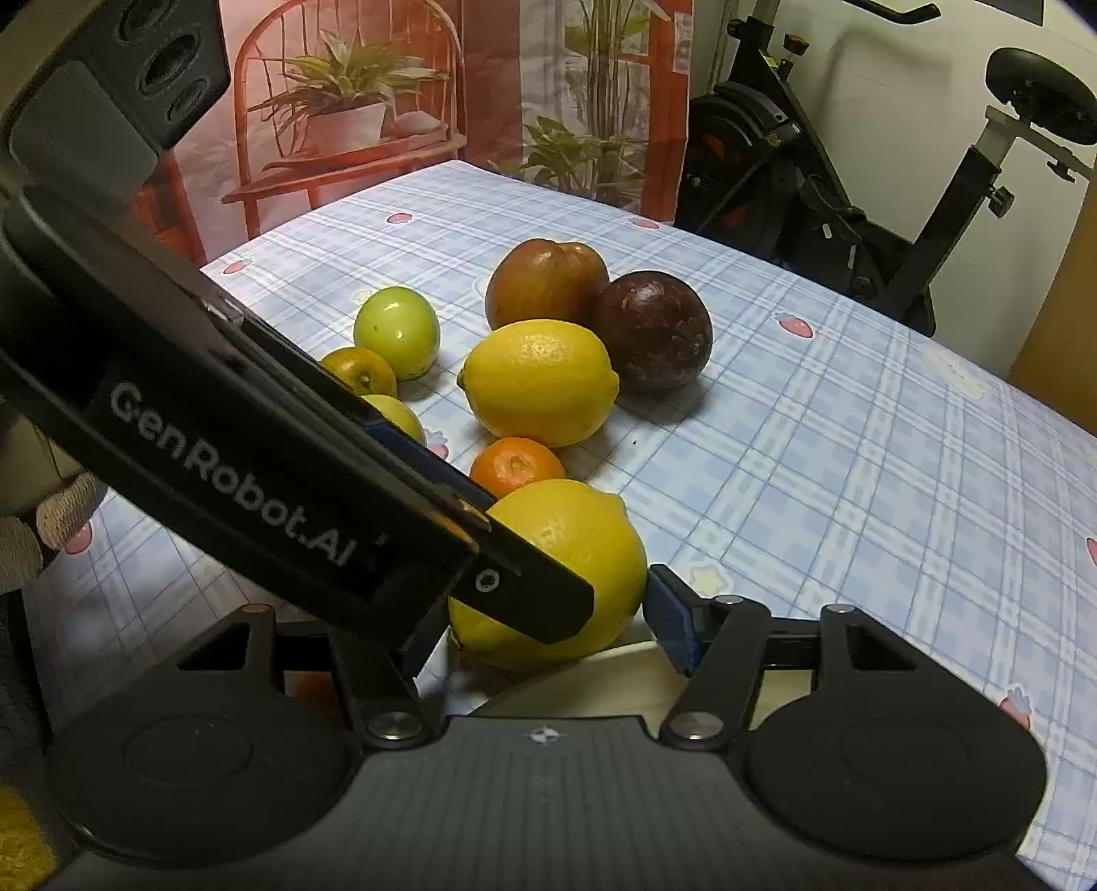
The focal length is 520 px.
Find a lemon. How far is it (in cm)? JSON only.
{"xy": [539, 378], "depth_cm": 20.1}
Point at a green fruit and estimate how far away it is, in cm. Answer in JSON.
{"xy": [398, 323], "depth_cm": 23.4}
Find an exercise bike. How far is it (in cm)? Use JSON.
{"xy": [760, 190], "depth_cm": 94.6}
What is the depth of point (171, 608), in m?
0.173
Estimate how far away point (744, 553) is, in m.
0.196
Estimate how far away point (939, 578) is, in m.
0.180
